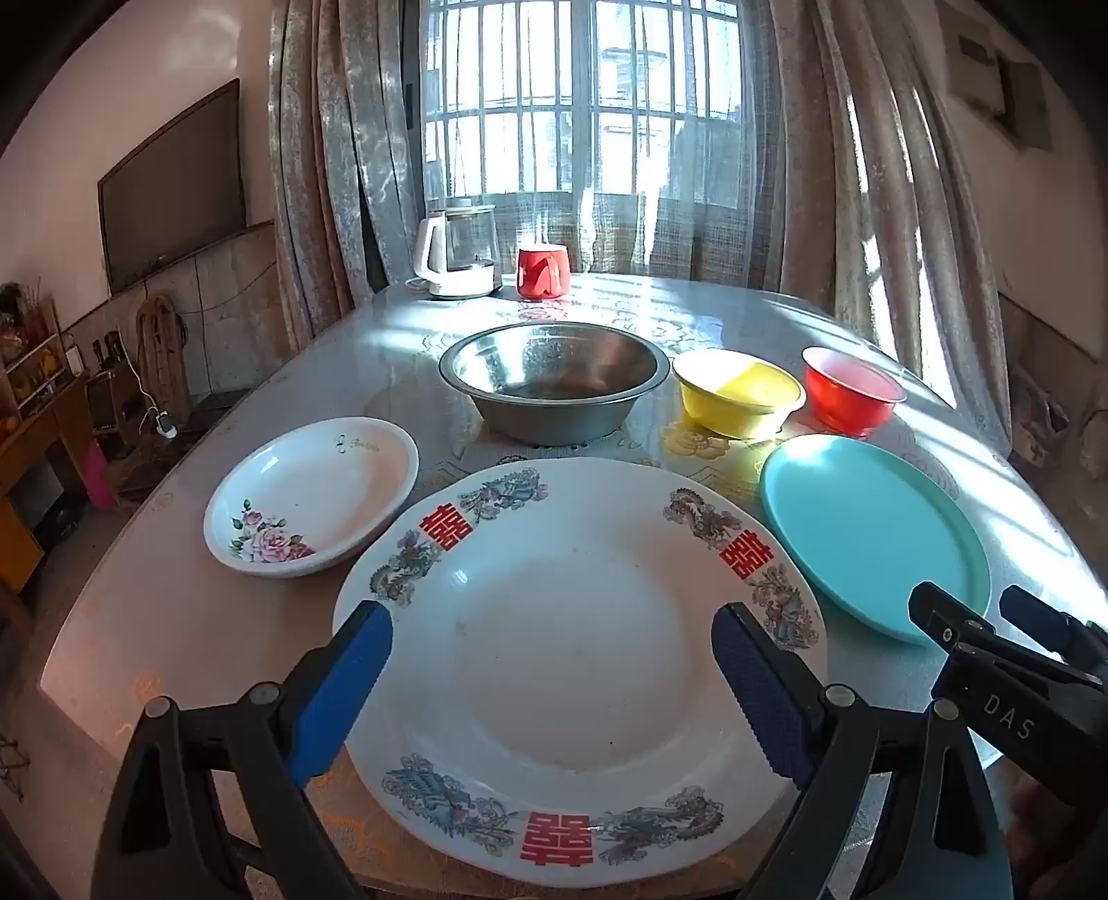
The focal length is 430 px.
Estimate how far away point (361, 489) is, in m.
0.265
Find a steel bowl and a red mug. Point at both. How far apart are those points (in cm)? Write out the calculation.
Steel bowl: pixel (544, 382), depth ≈ 38.0 cm
Red mug: pixel (544, 264), depth ≈ 61.0 cm
Offset in the image plane ≈ 25.5 cm
Depth offset = 61.0 - 38.0 = 23.0 cm
Distance = √(offset in the image plane² + depth offset²) = √(25.5² + 23.0²) = 34.3 cm
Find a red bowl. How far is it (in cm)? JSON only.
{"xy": [852, 395], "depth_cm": 29.7}
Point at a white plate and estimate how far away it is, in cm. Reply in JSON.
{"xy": [552, 726], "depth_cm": 14.5}
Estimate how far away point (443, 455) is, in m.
0.304
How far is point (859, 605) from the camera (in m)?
0.184
